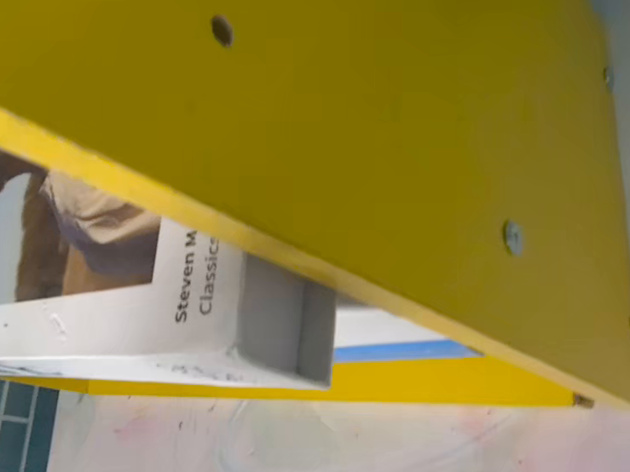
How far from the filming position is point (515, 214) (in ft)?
0.727

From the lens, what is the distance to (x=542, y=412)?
0.330m

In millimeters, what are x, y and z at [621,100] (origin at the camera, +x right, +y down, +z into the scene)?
(159, -68, 355)

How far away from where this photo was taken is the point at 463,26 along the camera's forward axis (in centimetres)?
21.6

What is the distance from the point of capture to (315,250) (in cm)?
13.0

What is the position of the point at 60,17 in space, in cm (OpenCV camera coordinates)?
(-4.2, -3.3, 8.8)

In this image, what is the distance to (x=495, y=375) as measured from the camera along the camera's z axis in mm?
339

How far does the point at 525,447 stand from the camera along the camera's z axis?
1.081 feet

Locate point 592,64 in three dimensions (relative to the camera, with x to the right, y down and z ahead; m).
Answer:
(0.139, -0.083, 0.338)

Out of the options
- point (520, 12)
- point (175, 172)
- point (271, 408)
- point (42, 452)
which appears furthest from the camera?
point (42, 452)

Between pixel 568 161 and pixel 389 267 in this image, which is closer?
pixel 389 267

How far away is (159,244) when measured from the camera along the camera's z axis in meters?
0.145

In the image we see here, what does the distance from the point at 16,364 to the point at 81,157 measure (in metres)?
0.125

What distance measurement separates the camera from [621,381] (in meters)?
0.281

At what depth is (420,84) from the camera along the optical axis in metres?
0.183

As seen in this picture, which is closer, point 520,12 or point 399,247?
point 399,247

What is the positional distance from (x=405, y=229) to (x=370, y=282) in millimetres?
23

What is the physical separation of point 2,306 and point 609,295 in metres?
0.256

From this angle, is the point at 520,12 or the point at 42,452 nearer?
the point at 520,12

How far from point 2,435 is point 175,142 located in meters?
0.700

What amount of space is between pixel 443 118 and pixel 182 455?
40.0 centimetres

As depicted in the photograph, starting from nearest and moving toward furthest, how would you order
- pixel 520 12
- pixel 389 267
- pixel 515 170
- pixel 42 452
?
1. pixel 389 267
2. pixel 515 170
3. pixel 520 12
4. pixel 42 452

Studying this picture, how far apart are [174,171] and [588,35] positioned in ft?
0.994
